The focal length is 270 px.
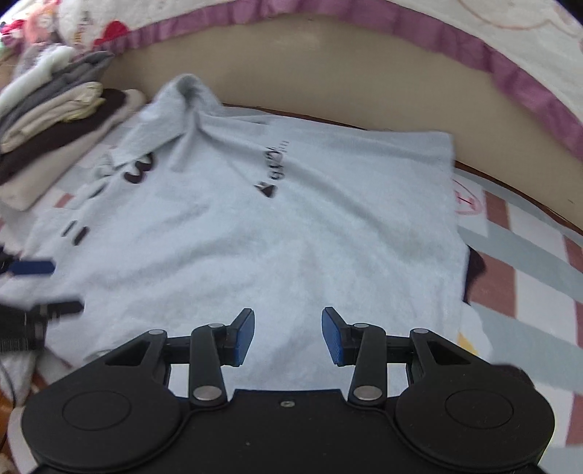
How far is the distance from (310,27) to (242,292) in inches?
13.58

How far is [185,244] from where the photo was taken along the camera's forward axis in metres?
0.27

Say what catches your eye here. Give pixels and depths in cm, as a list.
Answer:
- beige headboard panel (328, 73): 32.1 cm

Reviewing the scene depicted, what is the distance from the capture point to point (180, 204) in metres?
0.30

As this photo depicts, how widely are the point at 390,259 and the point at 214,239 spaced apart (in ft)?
0.58

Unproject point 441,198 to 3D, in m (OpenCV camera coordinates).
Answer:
(0.199, -0.069, 0.302)

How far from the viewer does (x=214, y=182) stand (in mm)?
322

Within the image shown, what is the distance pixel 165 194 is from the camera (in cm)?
31.4

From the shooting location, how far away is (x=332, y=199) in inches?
11.84

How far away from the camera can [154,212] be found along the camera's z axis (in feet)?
0.98

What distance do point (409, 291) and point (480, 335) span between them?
91 mm

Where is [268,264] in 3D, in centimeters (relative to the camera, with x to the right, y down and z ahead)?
(-1.7, 1.2, 25.4)

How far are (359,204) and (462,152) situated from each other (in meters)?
0.20

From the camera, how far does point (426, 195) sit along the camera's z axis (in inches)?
12.00

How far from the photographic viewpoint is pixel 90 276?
25.4 centimetres

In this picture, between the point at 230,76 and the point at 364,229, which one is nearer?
the point at 364,229

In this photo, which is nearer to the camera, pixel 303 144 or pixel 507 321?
pixel 507 321

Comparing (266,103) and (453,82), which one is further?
(266,103)
